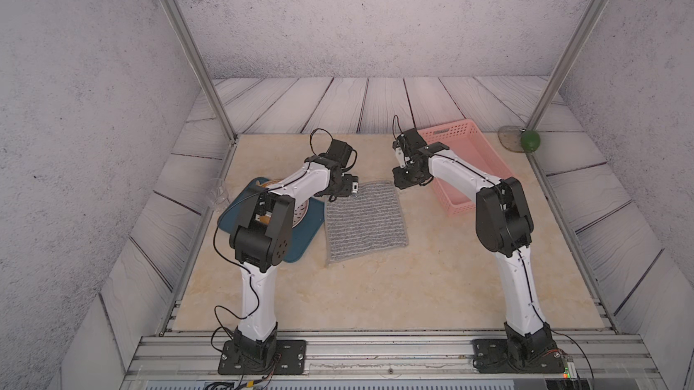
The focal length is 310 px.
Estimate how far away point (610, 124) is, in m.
0.858
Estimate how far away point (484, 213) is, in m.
0.590
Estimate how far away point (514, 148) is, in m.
1.199
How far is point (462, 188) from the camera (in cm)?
66.9
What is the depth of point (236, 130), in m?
1.265
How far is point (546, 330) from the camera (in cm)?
65.2
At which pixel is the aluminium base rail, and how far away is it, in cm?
(610, 358), 75.1 cm
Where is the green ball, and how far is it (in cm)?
(530, 140), 116.4 cm
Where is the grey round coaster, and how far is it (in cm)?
(511, 137), 122.9 cm
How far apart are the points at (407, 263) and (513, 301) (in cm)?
32.7
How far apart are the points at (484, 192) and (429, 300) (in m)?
0.404
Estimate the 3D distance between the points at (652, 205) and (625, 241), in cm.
13.4
